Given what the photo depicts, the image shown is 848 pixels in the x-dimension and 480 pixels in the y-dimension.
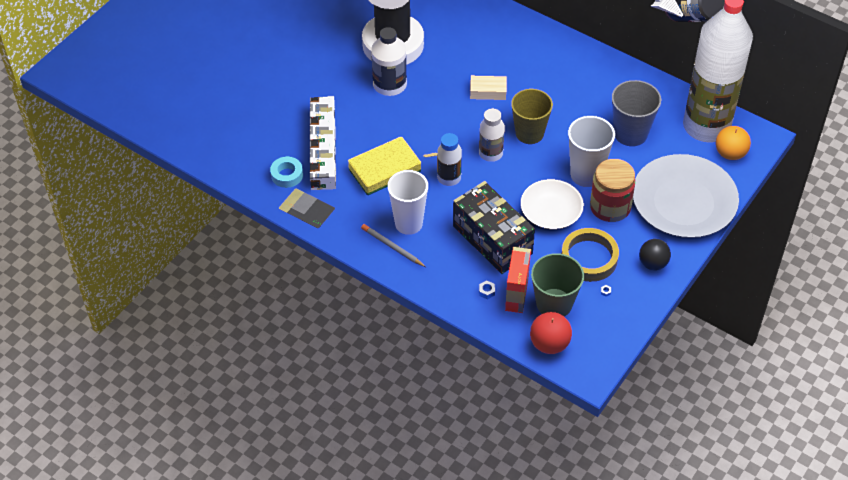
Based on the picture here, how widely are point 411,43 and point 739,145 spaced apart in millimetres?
642

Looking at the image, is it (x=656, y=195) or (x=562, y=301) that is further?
(x=656, y=195)

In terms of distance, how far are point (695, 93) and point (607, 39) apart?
447 mm

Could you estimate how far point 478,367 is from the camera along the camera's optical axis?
3445mm

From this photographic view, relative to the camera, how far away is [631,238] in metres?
2.576

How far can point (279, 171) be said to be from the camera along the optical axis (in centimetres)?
266.9

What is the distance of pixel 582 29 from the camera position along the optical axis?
3.066 m

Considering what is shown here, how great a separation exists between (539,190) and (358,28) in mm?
531

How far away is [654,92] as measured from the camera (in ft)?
8.729

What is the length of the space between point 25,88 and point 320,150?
2.019 feet

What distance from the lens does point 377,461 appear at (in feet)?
10.827

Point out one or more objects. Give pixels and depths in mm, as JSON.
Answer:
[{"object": "cup", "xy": [556, 283], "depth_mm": 2499}]

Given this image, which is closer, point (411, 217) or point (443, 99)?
point (411, 217)

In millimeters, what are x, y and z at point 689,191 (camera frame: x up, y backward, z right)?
(86, -2633, 470)

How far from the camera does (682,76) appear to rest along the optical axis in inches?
117.53

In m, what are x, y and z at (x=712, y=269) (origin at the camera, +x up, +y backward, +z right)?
(-0.067, -3.362, 0.653)

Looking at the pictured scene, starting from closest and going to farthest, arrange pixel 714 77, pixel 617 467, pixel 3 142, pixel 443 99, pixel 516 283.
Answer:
pixel 516 283, pixel 714 77, pixel 443 99, pixel 617 467, pixel 3 142

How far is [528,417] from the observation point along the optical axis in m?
3.365
